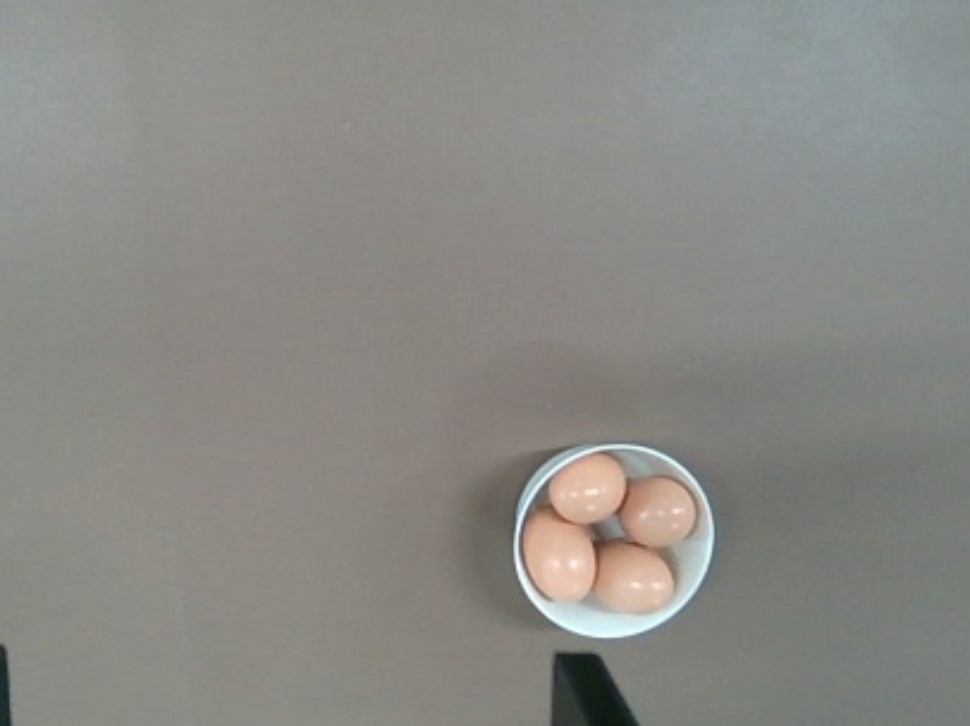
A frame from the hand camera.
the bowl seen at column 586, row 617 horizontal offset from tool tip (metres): right: 0.154
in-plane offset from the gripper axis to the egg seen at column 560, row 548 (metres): right: 0.135, then down: 0.105
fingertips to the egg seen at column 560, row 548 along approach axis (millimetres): 357
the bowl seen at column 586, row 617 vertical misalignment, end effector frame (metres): down: 0.150
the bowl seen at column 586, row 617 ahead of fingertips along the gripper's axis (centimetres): 36.5
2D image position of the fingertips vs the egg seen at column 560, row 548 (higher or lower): lower
